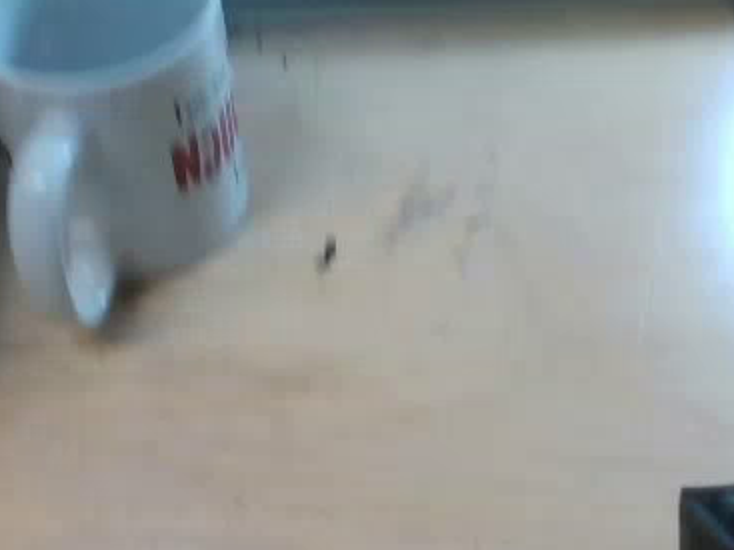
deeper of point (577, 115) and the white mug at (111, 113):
point (577, 115)
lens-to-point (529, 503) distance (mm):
365
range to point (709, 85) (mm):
492
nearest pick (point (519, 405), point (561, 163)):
point (519, 405)
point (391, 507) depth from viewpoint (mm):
365
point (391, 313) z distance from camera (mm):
418
